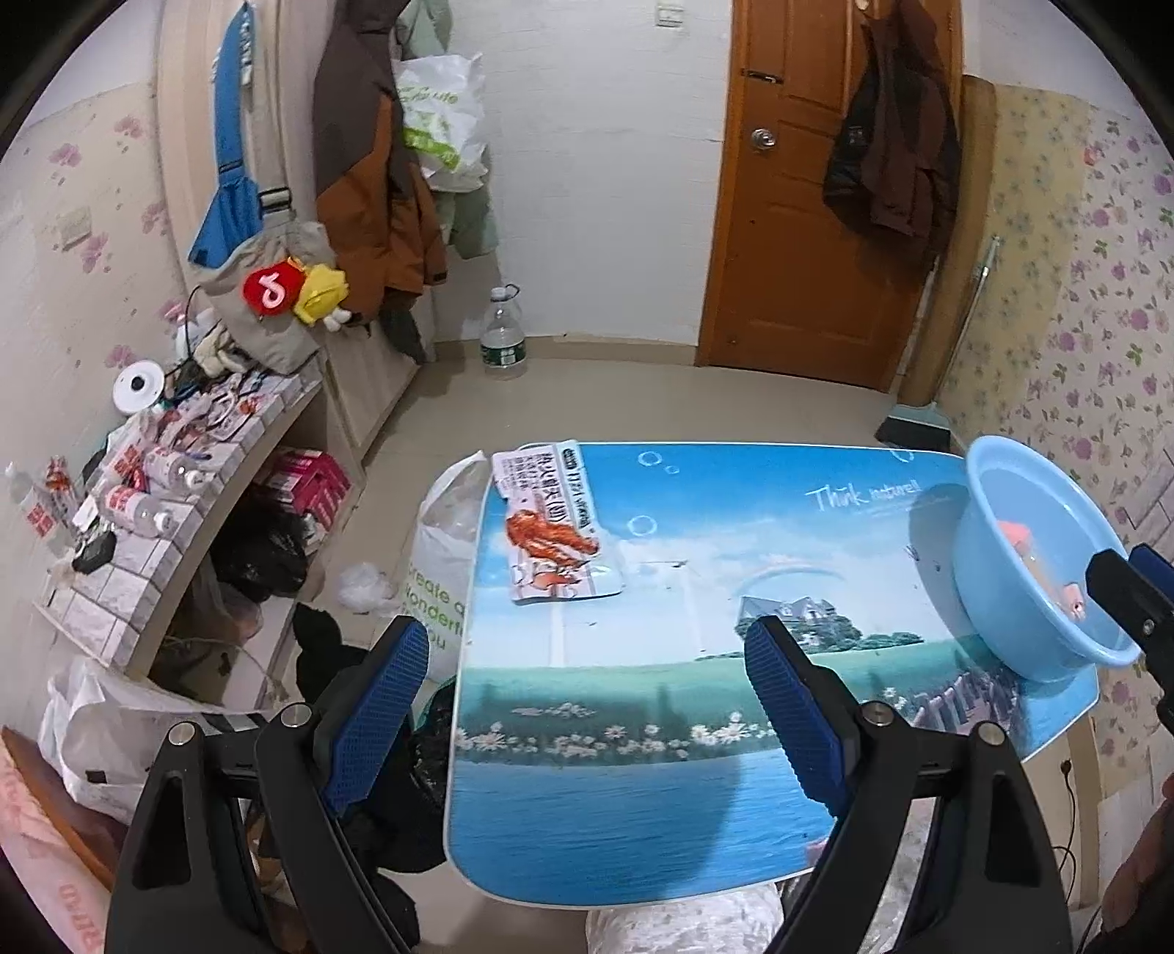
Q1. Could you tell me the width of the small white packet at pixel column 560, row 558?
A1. The small white packet at pixel column 560, row 558: about 6.7 centimetres.

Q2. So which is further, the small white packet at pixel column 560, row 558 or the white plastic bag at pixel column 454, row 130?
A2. Farther: the white plastic bag

